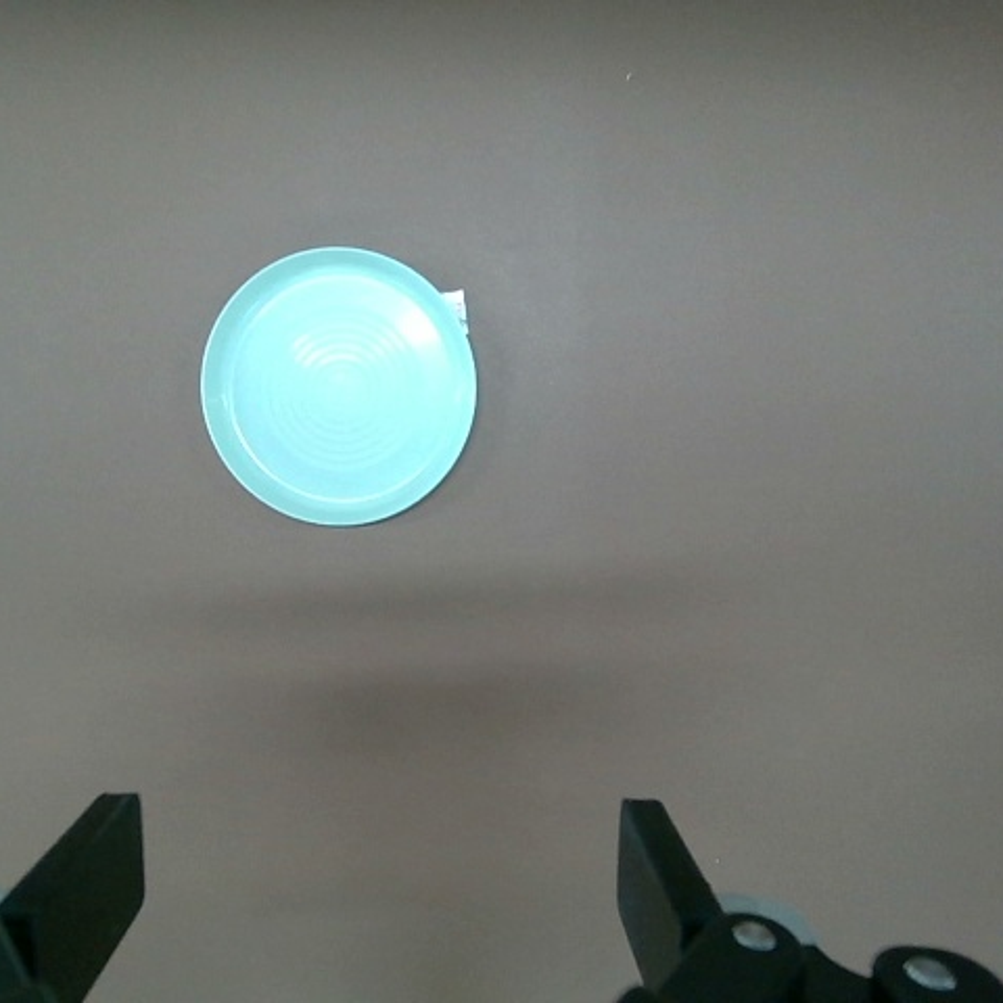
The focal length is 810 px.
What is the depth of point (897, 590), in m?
0.565
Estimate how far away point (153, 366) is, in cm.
55.9
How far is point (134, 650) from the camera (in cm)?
58.0
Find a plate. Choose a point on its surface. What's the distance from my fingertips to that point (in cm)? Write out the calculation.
Where the fingertips would meet: at (384, 816), depth ~ 16.4 cm
Plate: at (337, 366), depth ~ 55.5 cm
Ahead = object depth - fingertip depth = 55.5 - 16.4 = 39.1 cm
Right of the fingertips ~ -5.6 cm
Down from the fingertips ~ -16.1 cm
Distance = sqrt(ahead**2 + right**2 + down**2) = sqrt(39.1**2 + (-5.6)**2 + (-16.1)**2) = 42.7 cm
